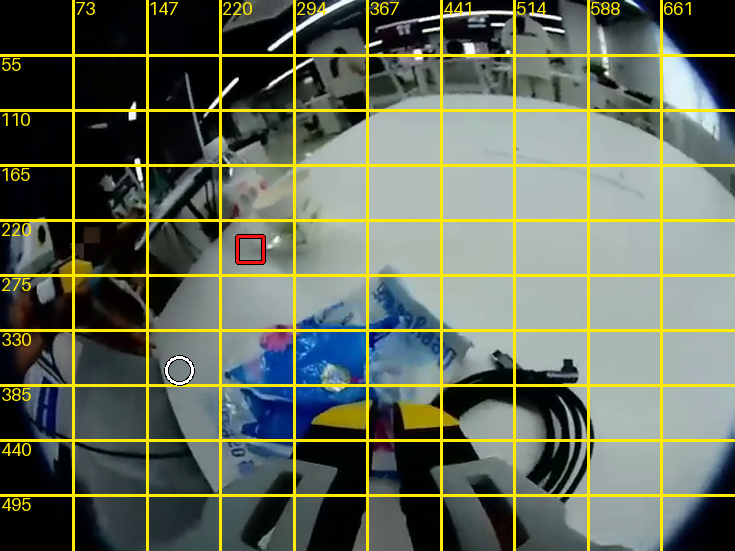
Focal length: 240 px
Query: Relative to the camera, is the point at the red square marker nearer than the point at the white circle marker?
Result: No.
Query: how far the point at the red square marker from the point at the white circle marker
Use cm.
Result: 22.1cm.
